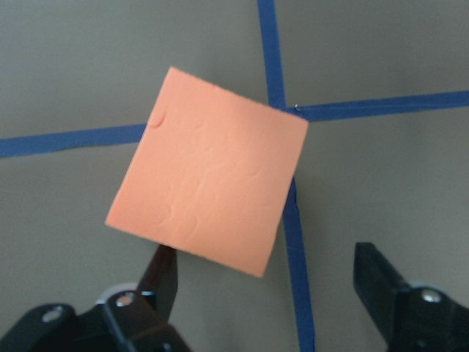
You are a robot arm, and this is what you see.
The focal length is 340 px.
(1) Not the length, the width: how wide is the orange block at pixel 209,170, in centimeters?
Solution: approx. 6.2 cm
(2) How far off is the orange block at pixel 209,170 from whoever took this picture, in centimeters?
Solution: approx. 13.4 cm
